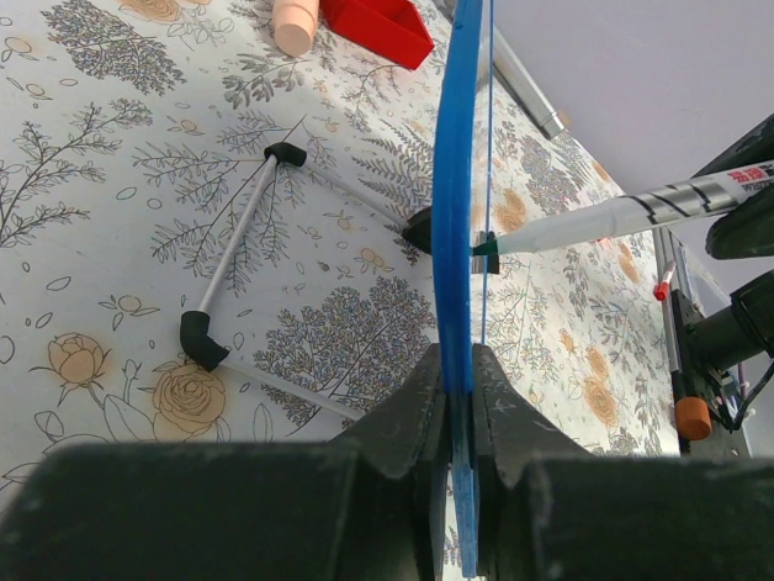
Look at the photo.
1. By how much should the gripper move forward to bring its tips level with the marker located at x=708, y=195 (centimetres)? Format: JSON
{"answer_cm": 2.1}
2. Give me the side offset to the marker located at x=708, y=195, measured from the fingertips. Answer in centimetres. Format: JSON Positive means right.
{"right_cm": 6.2}
